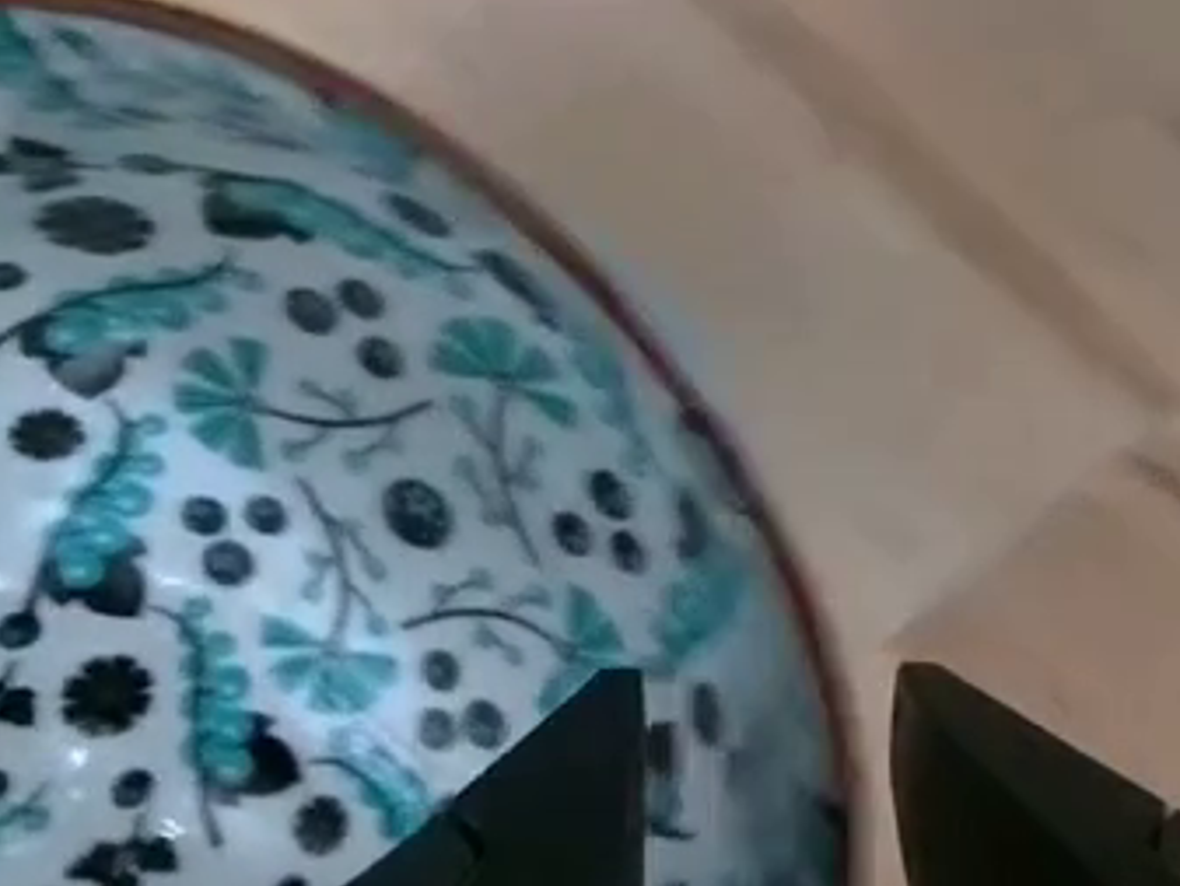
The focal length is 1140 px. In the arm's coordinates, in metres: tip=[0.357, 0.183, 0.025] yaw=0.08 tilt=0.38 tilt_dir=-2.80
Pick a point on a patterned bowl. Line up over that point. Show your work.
Patterned bowl: pixel (173, 474)
Going straight down, the gripper lands at: (850, 571)
Offset right in the picture ~ -0.078 m
Offset up in the picture ~ 0.009 m
Picture right, in the arm's axes = (cos(yaw), sin(yaw)) = (cos(0.08), sin(0.08)) = (0.997, 0.080)
Picture up, in the arm's axes = (-sin(yaw), cos(yaw)) = (-0.080, 0.997)
Move = offset right * picture right + offset up * picture up = -0.078 * (0.997, 0.080) + 0.009 * (-0.080, 0.997) = (-0.078, 0.003) m
Goal = tip + move = (0.357, 0.183) + (-0.078, 0.003) = (0.279, 0.186) m
Distance to move = sqrt((-0.078)**2 + 0.003**2) = 0.078 m
Already lined up (within 0.02 m)? 0.078 >= 0.02, so no
